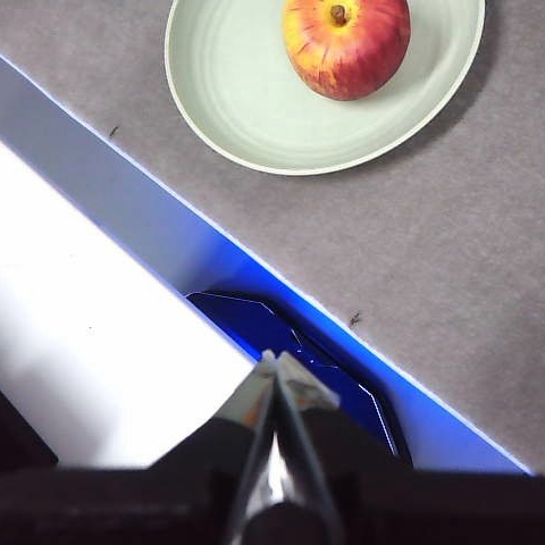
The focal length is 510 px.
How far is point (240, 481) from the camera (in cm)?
7.9
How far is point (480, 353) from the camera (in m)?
0.286
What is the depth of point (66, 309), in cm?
36.1
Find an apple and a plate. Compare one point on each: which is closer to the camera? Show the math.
Apple: at (348, 43), depth ≈ 27.0 cm
Plate: at (246, 92), depth ≈ 35.3 cm
Comparison: 27.0 < 35.3
Closer to the camera: apple
